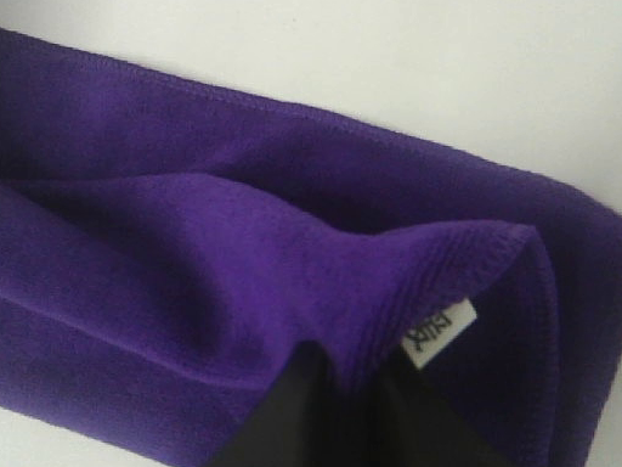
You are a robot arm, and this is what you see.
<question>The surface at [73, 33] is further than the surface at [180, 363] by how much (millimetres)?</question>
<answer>47 millimetres</answer>
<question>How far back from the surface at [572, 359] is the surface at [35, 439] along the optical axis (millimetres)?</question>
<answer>54 millimetres</answer>
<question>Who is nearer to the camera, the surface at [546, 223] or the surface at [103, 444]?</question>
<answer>The surface at [546, 223]</answer>
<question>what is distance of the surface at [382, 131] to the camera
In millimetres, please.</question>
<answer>180 millimetres</answer>
